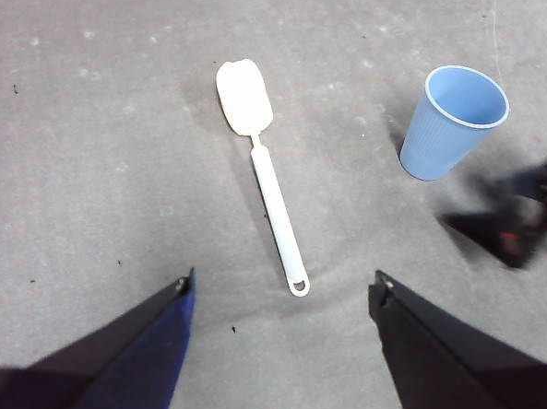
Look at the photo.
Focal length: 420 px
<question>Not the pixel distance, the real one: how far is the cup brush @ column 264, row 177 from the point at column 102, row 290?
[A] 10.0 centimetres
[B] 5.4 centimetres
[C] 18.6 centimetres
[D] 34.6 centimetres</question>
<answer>C</answer>
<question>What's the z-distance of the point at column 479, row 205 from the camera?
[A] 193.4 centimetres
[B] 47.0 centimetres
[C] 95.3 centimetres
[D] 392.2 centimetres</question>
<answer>B</answer>
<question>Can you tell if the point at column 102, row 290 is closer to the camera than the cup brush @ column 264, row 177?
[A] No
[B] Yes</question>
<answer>B</answer>
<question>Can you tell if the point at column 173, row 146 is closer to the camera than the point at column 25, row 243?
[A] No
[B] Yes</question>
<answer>A</answer>
